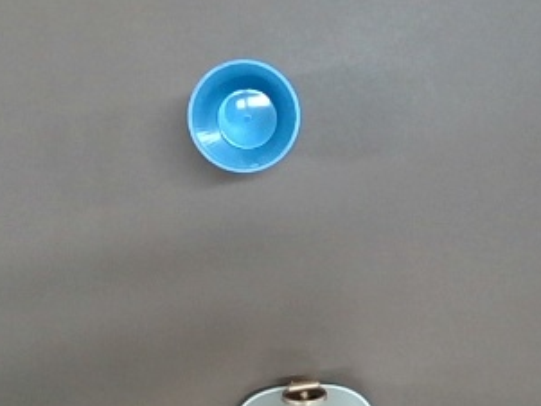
distance camera point (x=220, y=214)
Measure in mm. Just the number.
630
What's the length of the vector from point (x=482, y=361) to point (x=220, y=214) in mm? Just the number.
279
camera to point (x=186, y=279) distance pls
Measure in mm. Just the number.
637
I want to know how far point (x=17, y=264) is from the camera. Measure in mm. Just the number.
636
Is point (x=482, y=361) more than 300 millimetres from where the picture was taken? Return a boolean.
true
Need depth of point (x=394, y=229) from the camera. Measure in mm. Just the number.
631
Determine the distance from point (x=261, y=88) to point (x=17, y=264). Measure in mm. Just the number.
277
How long would a straight line from point (x=394, y=229) to point (x=295, y=338) be in mm? Just the number.
136
